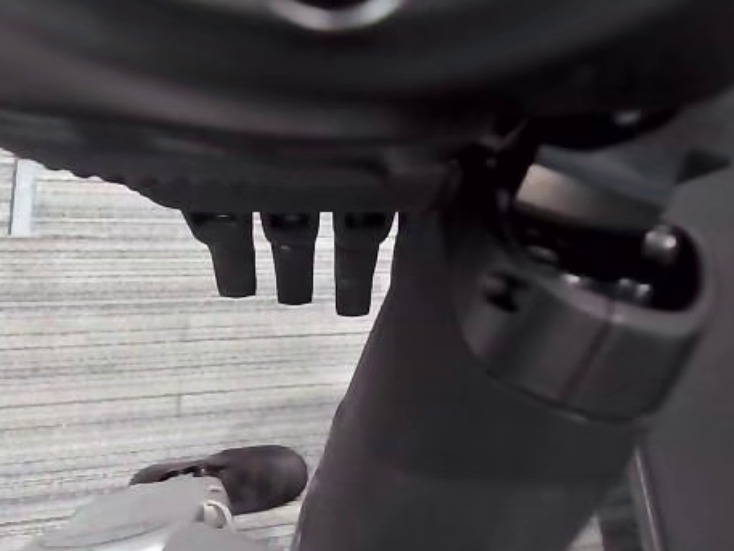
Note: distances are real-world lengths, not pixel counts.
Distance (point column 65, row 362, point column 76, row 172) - 61 centimetres
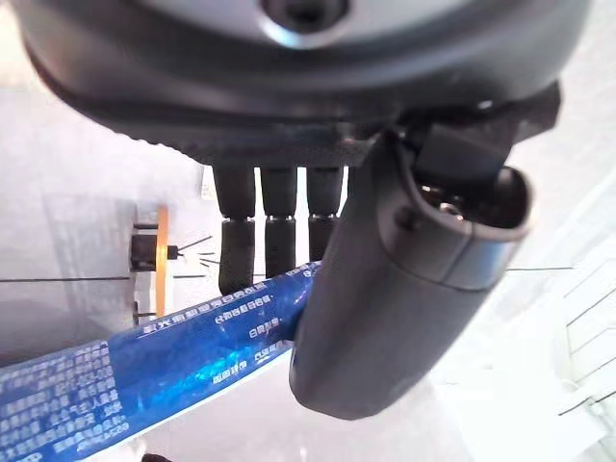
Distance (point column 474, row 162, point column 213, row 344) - 11 centimetres
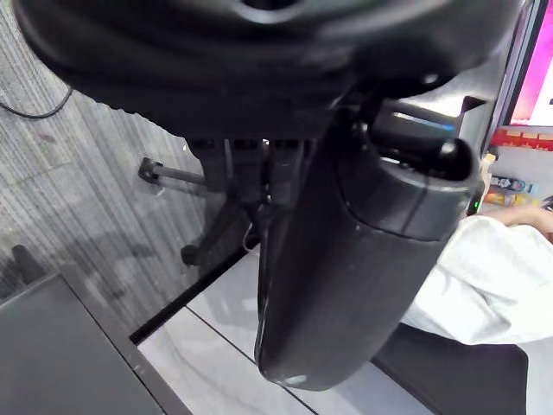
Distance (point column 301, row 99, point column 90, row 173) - 86 centimetres
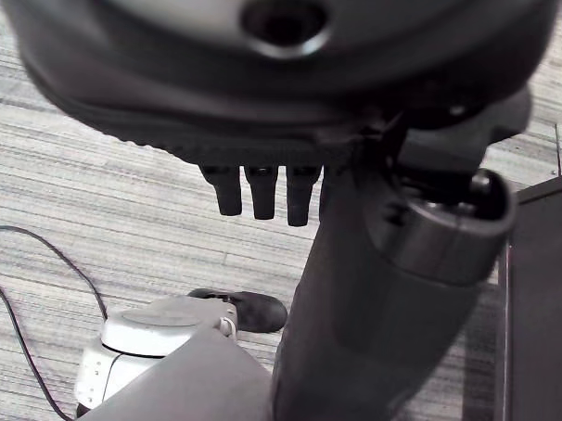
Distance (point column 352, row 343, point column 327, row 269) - 2 centimetres
